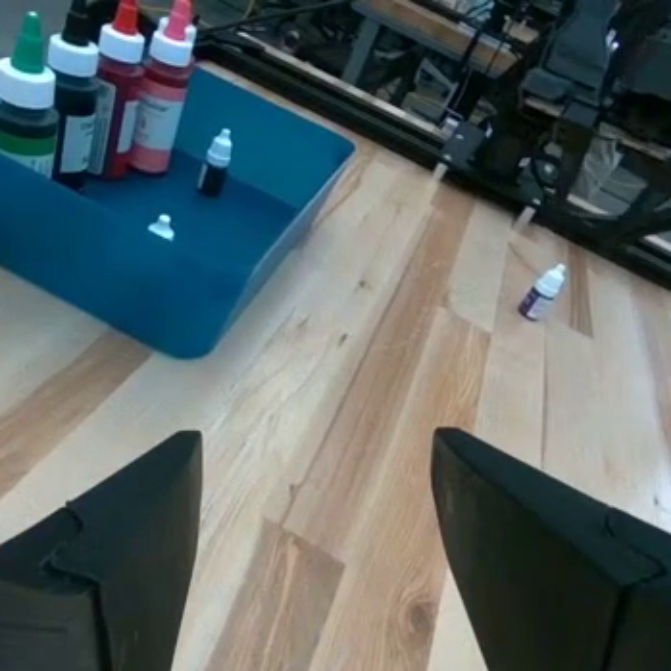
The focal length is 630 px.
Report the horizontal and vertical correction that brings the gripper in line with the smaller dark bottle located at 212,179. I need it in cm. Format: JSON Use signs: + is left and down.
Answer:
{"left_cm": 5.2, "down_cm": -1.7}
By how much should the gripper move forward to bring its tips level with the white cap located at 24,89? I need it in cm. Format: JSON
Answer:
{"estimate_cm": 22.8}
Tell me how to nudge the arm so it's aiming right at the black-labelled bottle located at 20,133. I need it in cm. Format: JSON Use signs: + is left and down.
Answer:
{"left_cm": 13.4, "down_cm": -5.3}
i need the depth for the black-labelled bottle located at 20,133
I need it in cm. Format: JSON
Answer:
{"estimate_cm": 31.1}
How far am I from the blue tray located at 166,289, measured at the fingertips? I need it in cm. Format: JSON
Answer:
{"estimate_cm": 20.6}
